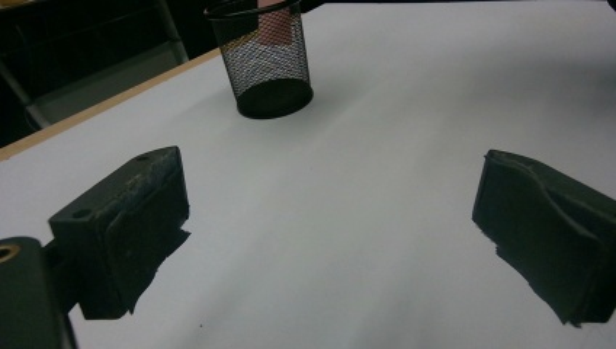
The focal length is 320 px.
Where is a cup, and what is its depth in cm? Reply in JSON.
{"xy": [268, 61], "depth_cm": 28.5}
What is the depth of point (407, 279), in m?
0.158
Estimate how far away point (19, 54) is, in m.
1.296
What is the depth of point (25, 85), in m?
1.306
